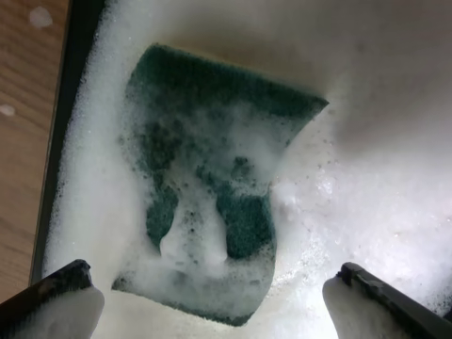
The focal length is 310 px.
(1) Tell me how far into the scene the sudsy green sponge at (211,197) sits, measured from the camera. (Unit: inches)
Solution: 5
